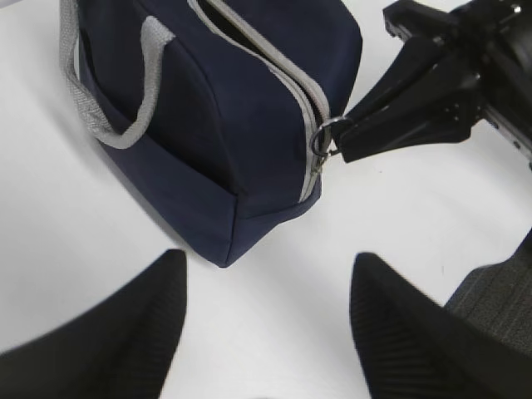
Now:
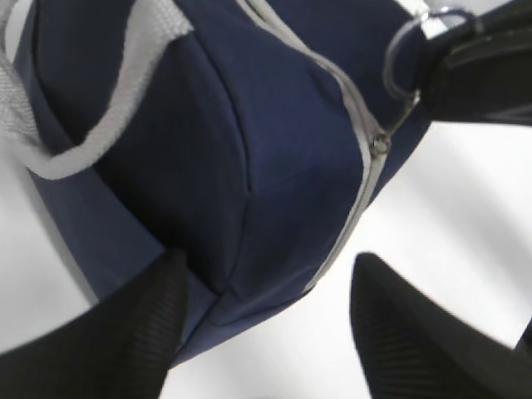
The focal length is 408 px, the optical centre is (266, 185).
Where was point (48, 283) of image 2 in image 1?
[140, 240]
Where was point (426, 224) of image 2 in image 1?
[428, 154]
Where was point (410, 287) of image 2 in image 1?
on the gripper
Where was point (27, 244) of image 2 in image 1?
[123, 217]
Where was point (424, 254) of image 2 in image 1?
[426, 180]
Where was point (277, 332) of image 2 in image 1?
[301, 254]
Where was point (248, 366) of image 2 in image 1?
[281, 278]
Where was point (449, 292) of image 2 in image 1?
[450, 207]
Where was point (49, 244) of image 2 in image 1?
[136, 215]
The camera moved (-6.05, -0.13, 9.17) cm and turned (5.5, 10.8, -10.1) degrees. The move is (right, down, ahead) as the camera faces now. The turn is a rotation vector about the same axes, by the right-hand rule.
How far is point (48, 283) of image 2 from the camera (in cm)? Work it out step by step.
Match in image 1: (140, 240)
Lens distortion: small
Corrected for the turn = (140, 240) rotated by (-5.5, -10.8, 10.1) degrees = (34, 254)
Disparity in y = 254 - 283 = -29 px
Pixels from centre = 254 - 185 = 69 px
Depth = (focal length * move down - pixels from centre * move ahead) / disparity = (408 * (-0.13) - 69 * 9.17) / (-29) = (-53.04 - 632.73) / (-29) = -685.77 / (-29) = 23.6 cm
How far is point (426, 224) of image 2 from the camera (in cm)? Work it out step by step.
Match in image 1: (428, 154)
Lens distortion: small
Corrected for the turn = (428, 154) rotated by (-5.5, -10.8, 10.1) degrees = (344, 215)
Disparity in x = 344 - 426 = -82 px
Pixels from centre = 344 - 266 = 78 px
Depth = (focal length * move right - pixels from centre * move ahead) / disparity = (408 * (-6.05) - 78 * 9.17) / (-82) = (-2468.4 - 715.26) / (-82) = -3183.66 / (-82) = 38.8 cm
